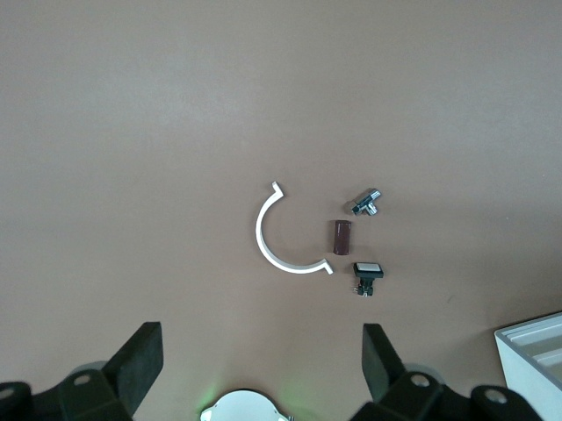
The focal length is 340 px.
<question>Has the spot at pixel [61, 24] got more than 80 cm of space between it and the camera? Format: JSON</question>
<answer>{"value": false}</answer>
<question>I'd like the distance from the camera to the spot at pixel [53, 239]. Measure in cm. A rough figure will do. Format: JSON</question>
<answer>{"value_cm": 66}</answer>
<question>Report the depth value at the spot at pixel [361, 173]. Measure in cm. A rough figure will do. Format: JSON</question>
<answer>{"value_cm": 62}</answer>
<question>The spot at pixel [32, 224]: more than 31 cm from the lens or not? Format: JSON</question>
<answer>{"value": true}</answer>
